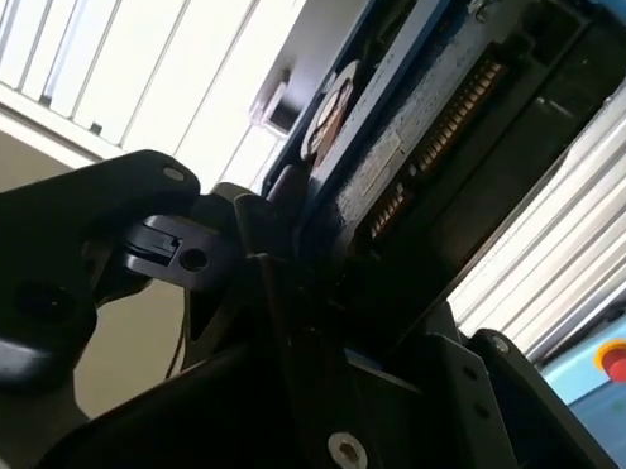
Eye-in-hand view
Prompt: What's the camera's distance to pixel (244, 158) (centimetres)?
Response: 39.2 cm

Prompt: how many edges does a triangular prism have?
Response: a triangular prism has nine edges.

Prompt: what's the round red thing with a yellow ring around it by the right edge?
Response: it looks like an emergency stop button.

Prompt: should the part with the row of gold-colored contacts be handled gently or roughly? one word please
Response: gently

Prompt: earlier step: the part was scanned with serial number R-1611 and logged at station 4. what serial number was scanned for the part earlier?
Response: the serial number was R-1611.

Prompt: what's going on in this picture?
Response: a black robot gripper is up close to a dark piece of electronics with metallic contacts, with bright slatted panels behind it.

